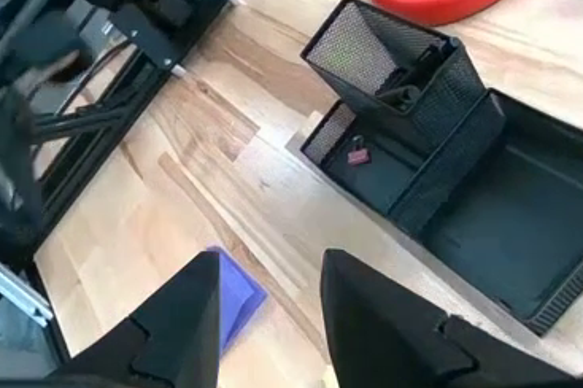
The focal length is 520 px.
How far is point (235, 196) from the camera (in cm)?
49.2
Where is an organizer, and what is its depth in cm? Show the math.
Position in the image: (528, 197)
Edge pixels: (405, 232), (507, 96)
Apparent size = √((507 - 405)² + (232 - 96)²) = 170 px
Physical size ≈ 10.8 cm
Distance from the camera = focal length · physical size / apparent size = 520 · 10.8 / 170 = 33.0 cm
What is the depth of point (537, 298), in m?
0.305
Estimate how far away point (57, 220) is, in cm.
66.9
